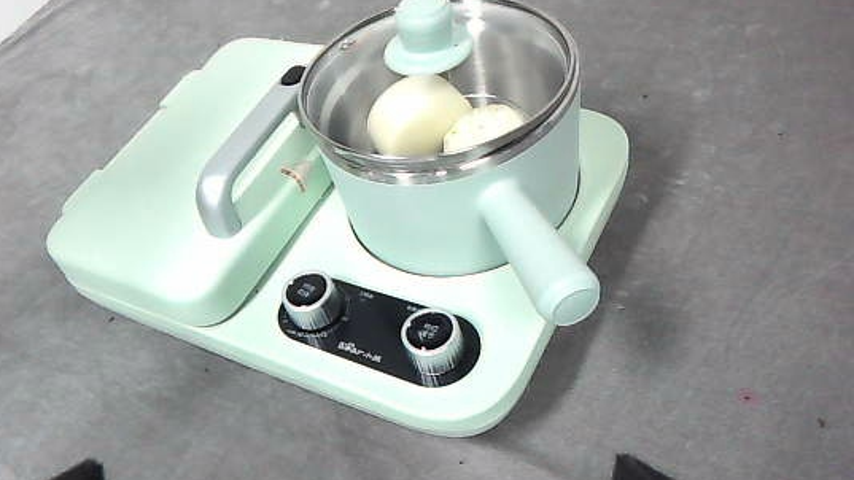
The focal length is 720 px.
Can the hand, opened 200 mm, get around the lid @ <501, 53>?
Yep

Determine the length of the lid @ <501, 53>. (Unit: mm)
153 mm

